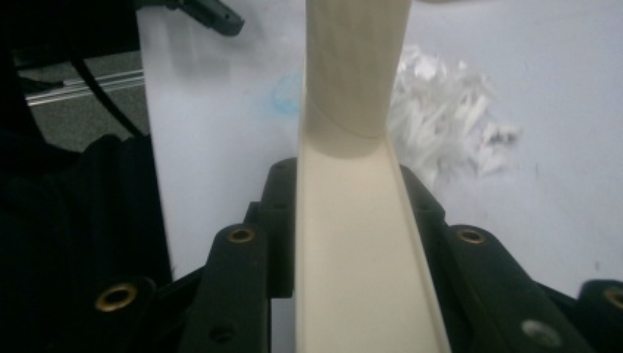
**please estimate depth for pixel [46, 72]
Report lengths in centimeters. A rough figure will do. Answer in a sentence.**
Pixel [46, 72] lies at roughly 118 cm from the camera.

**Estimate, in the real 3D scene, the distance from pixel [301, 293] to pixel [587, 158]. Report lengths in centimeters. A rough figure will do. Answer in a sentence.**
Measured point to point, pixel [301, 293] and pixel [587, 158] are 23 cm apart.

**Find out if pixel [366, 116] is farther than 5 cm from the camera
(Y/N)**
Y

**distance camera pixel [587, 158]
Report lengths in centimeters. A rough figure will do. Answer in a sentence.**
The z-distance from the camera to pixel [587, 158] is 20 cm.

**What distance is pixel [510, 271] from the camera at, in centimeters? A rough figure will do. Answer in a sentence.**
Along the camera's viewing axis, pixel [510, 271] is 6 cm out.

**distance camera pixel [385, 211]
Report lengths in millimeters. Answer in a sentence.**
In this image, the depth of pixel [385, 211] is roughly 81 mm.

